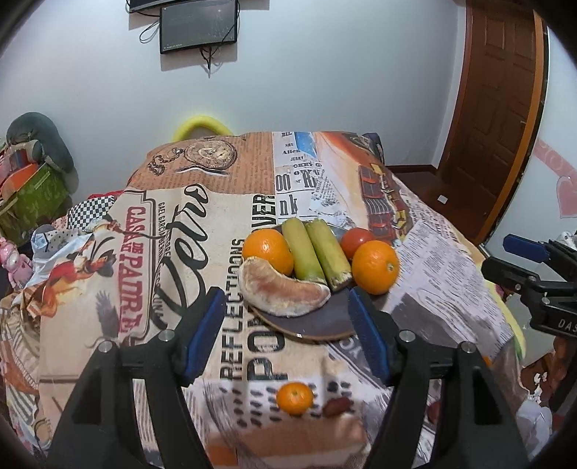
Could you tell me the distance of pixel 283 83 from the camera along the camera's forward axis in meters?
1.086

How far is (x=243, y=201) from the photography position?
0.412 meters

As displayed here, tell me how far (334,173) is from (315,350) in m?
0.369

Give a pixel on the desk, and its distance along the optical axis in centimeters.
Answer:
(199,253), 31.3 centimeters

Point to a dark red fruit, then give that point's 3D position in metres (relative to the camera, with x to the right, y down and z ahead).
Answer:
[337, 406], at (0.045, 0.158, 0.162)

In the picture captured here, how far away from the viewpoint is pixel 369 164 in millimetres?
531

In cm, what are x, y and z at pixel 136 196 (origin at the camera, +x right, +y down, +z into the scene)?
(-30.1, -7.5, 37.3)

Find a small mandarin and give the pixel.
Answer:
(295, 398)

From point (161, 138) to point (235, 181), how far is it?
0.960 metres

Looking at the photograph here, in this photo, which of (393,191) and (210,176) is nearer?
(210,176)

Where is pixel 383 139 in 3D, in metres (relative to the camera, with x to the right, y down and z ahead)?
(0.748, -0.739, 1.559)

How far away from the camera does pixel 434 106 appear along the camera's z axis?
1.447m

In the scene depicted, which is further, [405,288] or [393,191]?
[393,191]

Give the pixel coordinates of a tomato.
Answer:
[357,242]

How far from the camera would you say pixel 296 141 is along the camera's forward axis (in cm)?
56.8

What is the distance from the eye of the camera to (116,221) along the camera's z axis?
1.014ft

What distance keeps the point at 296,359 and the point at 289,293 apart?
0.073 meters

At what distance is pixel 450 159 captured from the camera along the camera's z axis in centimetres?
165.6

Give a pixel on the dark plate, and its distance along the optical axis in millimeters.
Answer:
(310, 325), 233 millimeters

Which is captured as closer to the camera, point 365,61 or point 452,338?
point 452,338

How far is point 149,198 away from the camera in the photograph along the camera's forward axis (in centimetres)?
38.1

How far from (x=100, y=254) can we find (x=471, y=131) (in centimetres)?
234.5

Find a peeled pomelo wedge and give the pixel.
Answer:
(284, 291)
